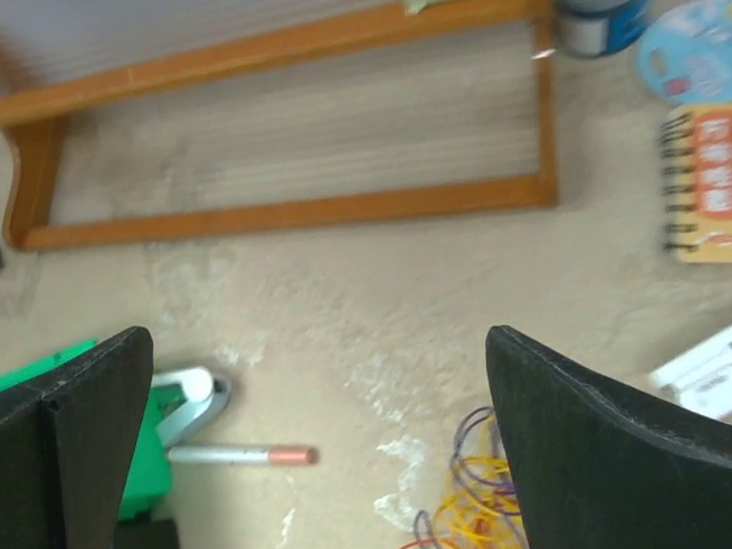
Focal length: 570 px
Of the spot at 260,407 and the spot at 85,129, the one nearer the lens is the spot at 260,407.
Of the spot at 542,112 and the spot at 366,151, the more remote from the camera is the spot at 366,151.
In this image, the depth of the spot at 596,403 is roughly nine centimetres.
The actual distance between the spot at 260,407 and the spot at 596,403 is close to thirty-six centimetres.
